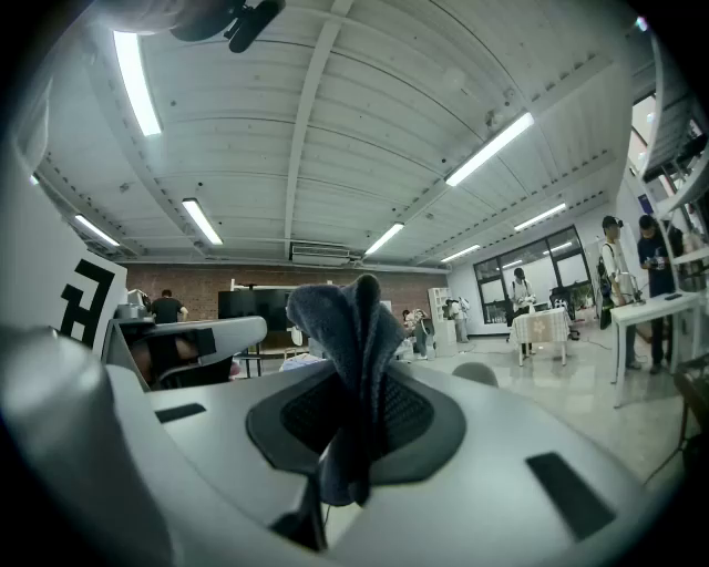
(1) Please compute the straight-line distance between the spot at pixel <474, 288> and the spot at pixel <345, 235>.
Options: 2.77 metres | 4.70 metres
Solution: 4.70 metres
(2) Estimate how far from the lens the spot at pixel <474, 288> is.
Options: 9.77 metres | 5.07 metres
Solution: 5.07 metres
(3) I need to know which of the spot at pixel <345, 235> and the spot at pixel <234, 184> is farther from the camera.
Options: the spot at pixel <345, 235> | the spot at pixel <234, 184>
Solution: the spot at pixel <345, 235>
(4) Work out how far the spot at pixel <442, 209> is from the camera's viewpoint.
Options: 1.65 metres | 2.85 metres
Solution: 2.85 metres
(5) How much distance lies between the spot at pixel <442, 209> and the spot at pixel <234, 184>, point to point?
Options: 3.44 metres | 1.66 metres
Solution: 3.44 metres
